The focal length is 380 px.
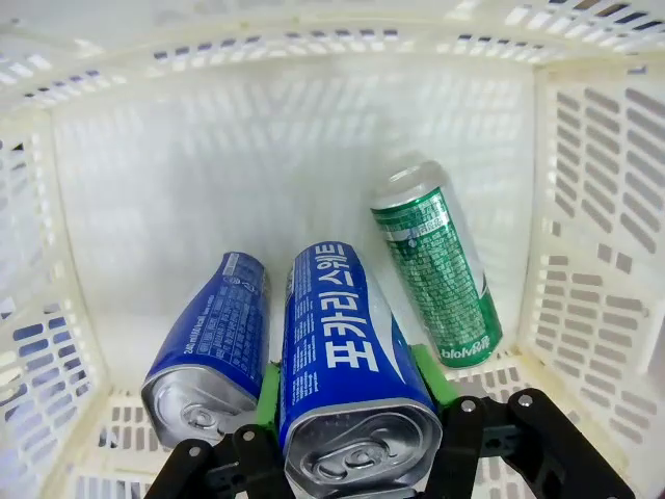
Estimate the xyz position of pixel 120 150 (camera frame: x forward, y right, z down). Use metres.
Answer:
(0.217, -0.142, -0.070)

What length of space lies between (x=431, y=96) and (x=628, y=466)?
26.4 cm

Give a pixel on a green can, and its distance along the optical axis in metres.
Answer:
(435, 269), 0.216 metres

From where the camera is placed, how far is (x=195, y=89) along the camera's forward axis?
210 millimetres

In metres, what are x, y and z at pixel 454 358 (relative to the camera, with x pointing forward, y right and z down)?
(0.239, 0.082, 0.069)

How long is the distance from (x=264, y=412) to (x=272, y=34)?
15.3cm

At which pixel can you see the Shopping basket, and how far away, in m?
[582, 260], 0.210 m

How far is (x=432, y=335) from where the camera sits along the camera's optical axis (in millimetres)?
243

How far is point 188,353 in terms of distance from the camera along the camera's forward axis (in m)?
0.13

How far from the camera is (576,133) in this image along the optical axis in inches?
7.85

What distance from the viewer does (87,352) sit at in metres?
0.25

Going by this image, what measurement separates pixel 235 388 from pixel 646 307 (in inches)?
8.18

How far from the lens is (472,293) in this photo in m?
0.22

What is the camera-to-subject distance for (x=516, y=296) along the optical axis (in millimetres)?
278

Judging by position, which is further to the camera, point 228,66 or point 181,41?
point 228,66

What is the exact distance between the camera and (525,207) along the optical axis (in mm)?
255

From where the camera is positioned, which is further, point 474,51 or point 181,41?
point 474,51

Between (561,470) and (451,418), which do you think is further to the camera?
(451,418)
